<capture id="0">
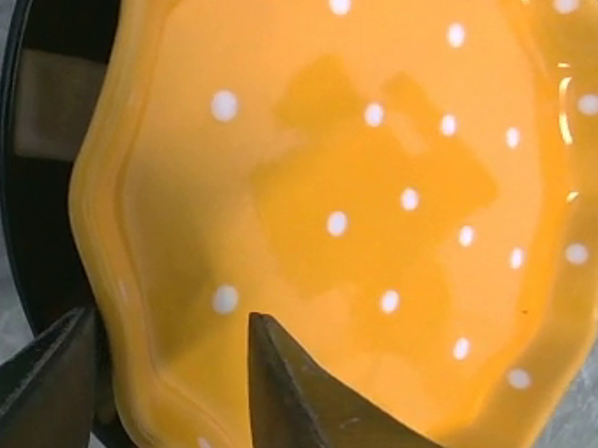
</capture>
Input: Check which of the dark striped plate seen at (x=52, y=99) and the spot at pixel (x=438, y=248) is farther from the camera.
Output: The spot at pixel (x=438, y=248)
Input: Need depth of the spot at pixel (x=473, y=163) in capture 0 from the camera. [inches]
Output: 8.9 inches
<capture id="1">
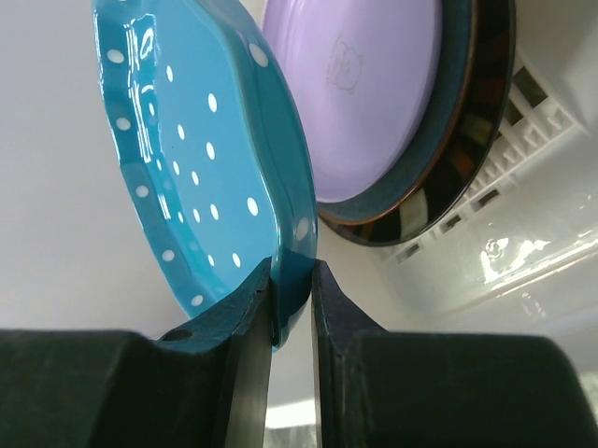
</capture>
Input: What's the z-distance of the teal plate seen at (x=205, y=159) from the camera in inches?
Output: 7.1 inches
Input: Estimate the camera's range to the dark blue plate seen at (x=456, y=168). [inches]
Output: 7.8 inches
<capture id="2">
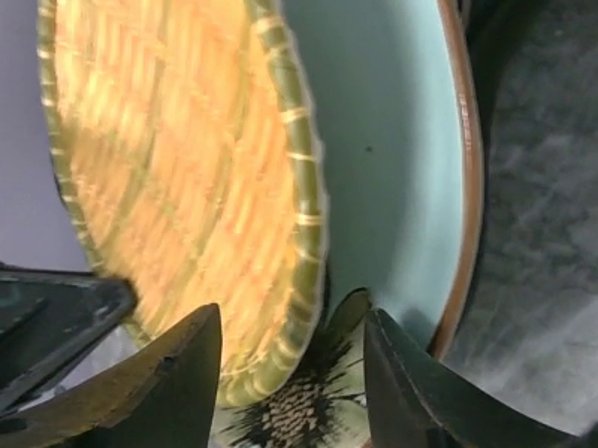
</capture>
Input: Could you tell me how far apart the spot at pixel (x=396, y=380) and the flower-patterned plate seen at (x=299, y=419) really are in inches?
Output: 3.8 inches
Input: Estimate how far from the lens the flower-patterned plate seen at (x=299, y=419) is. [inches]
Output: 7.1 inches
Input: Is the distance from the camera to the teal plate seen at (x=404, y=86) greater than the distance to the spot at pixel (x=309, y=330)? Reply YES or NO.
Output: NO
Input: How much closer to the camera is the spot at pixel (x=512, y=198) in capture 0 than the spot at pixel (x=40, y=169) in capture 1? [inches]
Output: 9.6 inches
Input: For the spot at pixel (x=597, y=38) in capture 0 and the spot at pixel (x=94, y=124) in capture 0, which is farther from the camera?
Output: The spot at pixel (x=597, y=38) in capture 0
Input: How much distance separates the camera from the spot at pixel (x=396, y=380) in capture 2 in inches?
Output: 3.7 inches
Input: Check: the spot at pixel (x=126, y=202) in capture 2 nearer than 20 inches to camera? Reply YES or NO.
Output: YES
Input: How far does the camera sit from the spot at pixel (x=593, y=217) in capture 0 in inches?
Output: 10.0 inches
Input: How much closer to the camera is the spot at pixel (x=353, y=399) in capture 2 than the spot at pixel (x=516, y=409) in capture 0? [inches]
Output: 2.9 inches
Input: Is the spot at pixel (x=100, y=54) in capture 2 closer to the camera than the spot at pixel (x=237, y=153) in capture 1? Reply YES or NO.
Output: NO
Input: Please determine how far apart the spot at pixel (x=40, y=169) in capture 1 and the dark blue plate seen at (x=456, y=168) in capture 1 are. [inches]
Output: 20.5 inches
